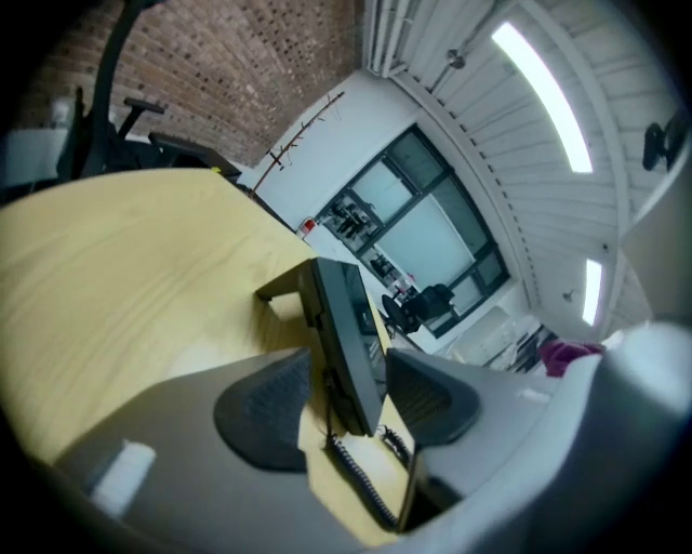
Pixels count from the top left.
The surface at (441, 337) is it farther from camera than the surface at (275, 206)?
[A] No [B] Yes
[B] Yes
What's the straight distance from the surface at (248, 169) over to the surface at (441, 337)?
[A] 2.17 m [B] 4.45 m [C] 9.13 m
[B] 4.45 m
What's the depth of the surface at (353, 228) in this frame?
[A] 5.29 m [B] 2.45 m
[B] 2.45 m
